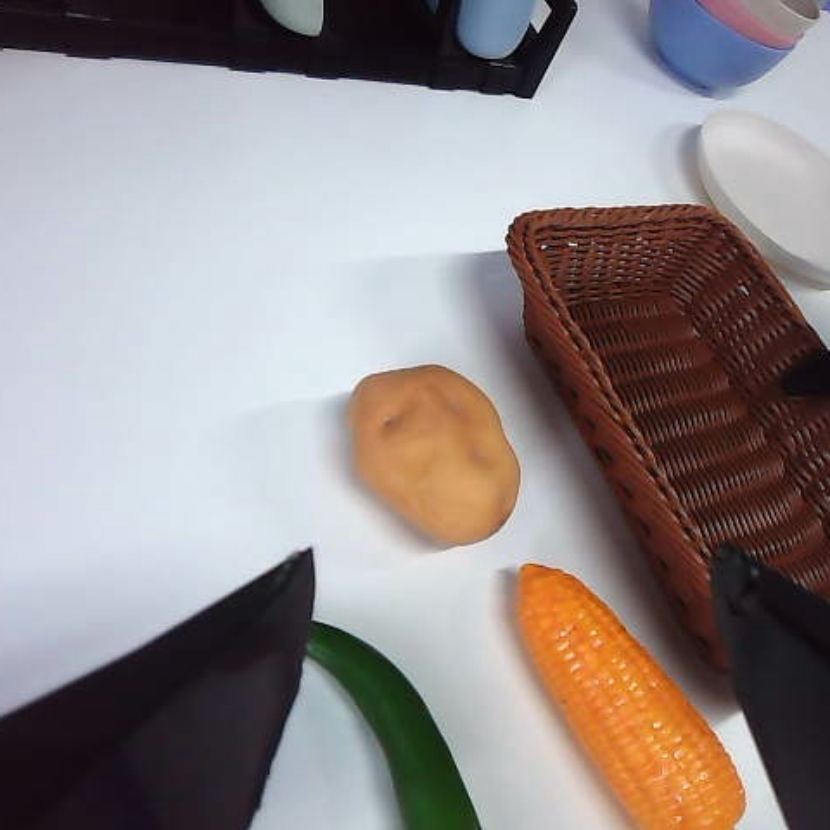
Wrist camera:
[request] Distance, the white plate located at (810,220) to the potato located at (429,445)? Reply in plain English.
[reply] That's roughly 53.0 cm.
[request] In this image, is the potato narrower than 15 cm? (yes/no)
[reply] Yes.
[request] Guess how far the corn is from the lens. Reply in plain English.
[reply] Its depth is about 30.9 cm.
